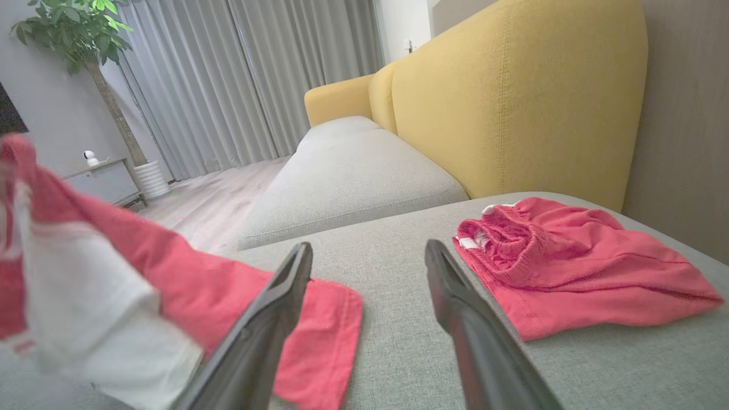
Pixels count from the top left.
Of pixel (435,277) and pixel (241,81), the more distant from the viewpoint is pixel (241,81).
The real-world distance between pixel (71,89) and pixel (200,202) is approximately 168 centimetres.
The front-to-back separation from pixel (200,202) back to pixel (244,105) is 102 centimetres.
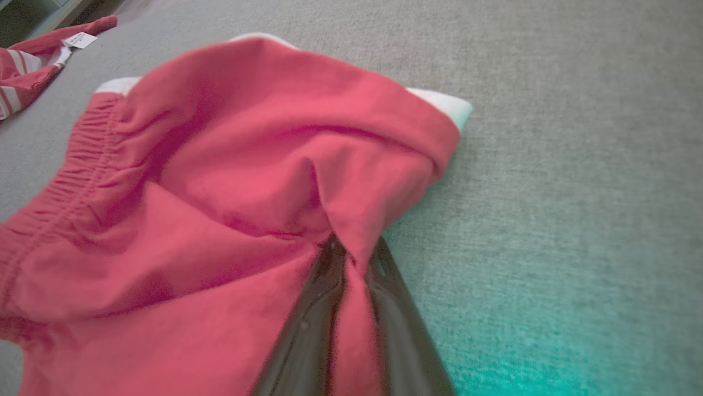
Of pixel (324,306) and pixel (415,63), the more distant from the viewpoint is pixel (415,63).
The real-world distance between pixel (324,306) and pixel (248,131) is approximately 7 centimetres.
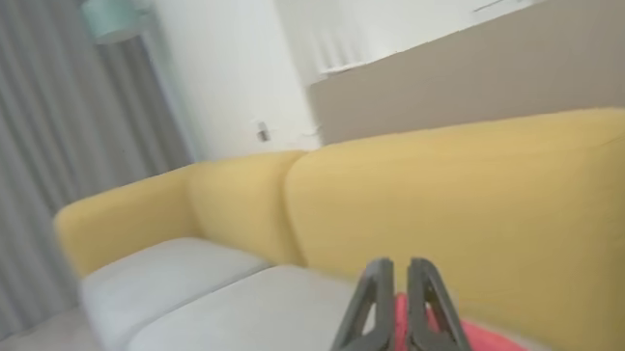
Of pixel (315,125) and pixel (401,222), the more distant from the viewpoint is pixel (315,125).
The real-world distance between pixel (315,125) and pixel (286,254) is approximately 52 centimetres.
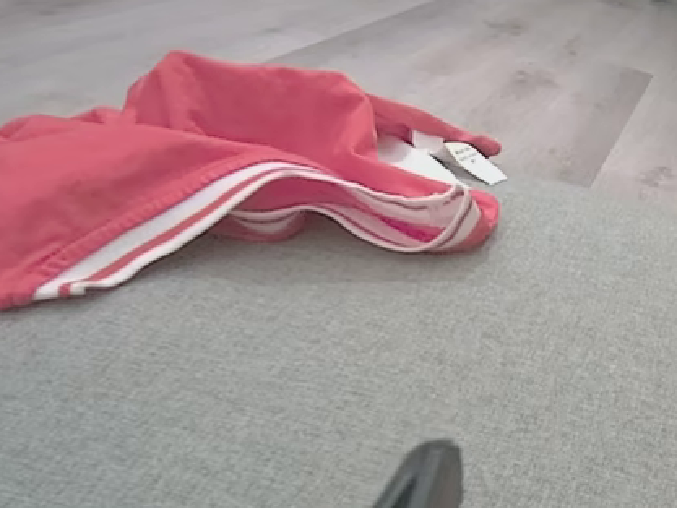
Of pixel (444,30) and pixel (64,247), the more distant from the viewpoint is pixel (444,30).
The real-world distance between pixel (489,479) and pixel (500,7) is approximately 269 centimetres.
